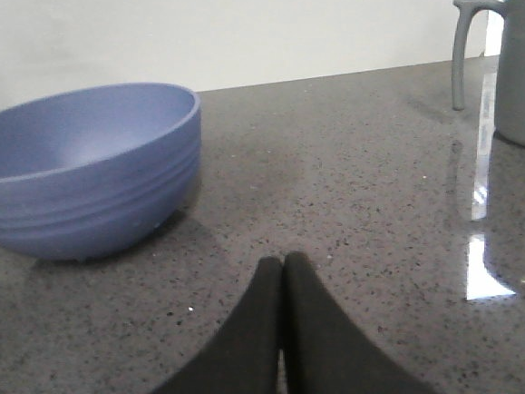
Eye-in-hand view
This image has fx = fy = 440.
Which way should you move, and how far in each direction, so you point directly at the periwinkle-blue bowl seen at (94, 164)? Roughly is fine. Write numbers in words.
left nine centimetres and up zero centimetres
